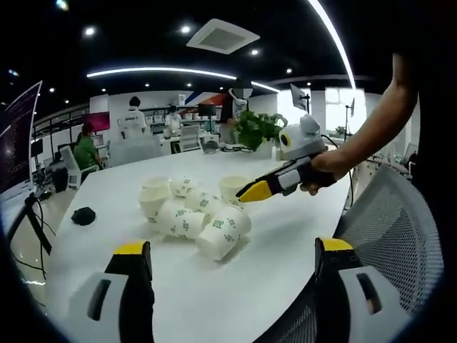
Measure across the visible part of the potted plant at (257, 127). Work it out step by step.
Physical span: about 24.2 cm
Edges: (254, 151), (260, 113)
Span in pixels = sqrt((260 - 254)^2 + (151 - 113)^2) = 38 px
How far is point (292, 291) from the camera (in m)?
0.150
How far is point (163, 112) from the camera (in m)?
4.806
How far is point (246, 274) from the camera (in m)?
0.193
